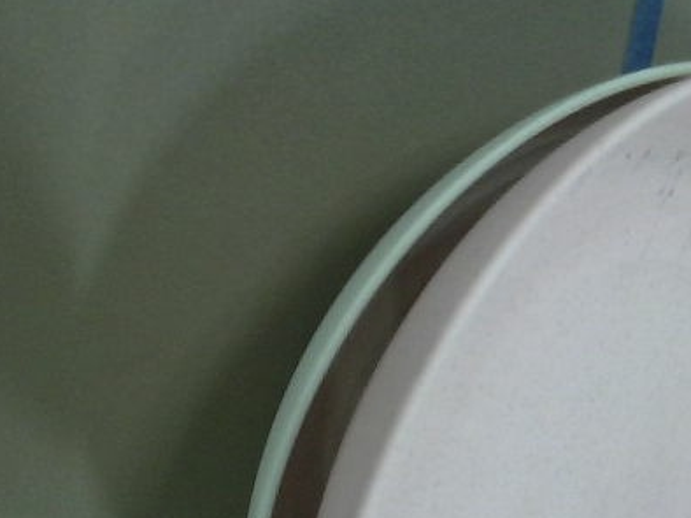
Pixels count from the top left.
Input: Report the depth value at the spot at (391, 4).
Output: Approx. 178 millimeters
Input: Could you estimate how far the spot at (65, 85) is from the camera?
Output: Approx. 150 millimeters
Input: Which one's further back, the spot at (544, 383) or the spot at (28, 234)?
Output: The spot at (544, 383)
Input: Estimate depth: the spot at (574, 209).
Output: Approx. 196 millimeters
